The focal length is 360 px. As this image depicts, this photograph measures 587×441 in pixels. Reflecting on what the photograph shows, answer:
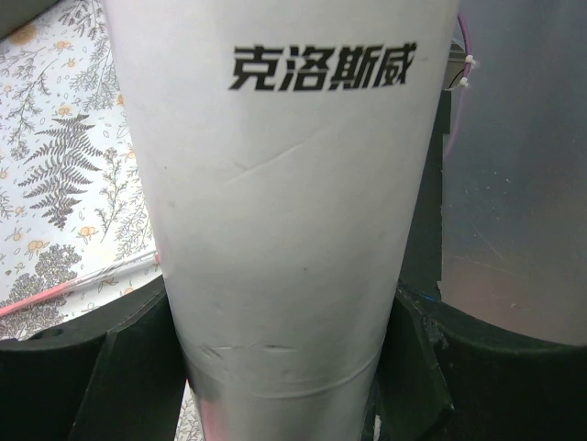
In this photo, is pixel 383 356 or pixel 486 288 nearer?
pixel 383 356

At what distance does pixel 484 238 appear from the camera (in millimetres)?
383

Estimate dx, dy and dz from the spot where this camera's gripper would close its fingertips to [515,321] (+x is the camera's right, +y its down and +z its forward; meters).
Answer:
(0.229, 0.078, 0.204)

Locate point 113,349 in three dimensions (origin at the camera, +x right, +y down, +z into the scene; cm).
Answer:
(-3.6, 2.6, 7.4)

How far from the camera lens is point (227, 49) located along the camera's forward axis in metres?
0.049

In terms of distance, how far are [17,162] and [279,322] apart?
0.502 m

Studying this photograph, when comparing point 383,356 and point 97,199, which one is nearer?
point 383,356

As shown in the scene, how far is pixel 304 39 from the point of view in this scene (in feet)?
0.156

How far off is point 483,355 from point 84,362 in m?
0.070

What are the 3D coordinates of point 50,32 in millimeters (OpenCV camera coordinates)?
(-339, -275, 512)

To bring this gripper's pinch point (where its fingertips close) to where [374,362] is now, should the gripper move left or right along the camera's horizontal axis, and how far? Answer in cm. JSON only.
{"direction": "right", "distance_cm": 2.7}

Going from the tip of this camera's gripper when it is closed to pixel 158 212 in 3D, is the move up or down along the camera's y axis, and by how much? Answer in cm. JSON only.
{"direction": "up", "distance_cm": 2.0}

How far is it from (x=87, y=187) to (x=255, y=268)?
1.399ft

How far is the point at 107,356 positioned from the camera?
7.2 cm

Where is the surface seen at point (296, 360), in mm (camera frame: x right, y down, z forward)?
(2, 31, 81)

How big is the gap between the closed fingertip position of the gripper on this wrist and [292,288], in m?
0.080

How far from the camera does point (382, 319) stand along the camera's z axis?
3.68 inches

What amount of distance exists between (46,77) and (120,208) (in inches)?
9.37

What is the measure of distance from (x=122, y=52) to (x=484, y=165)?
43.8 cm

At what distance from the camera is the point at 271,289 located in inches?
2.75

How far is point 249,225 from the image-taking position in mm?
63

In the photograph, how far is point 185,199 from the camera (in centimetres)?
6.5

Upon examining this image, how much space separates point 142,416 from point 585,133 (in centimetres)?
53.6

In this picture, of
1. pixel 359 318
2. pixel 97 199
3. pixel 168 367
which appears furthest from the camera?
pixel 97 199

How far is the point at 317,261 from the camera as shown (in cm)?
6.8

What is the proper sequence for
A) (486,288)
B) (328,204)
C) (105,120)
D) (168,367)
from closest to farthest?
1. (328,204)
2. (168,367)
3. (486,288)
4. (105,120)

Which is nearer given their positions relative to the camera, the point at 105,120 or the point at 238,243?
the point at 238,243
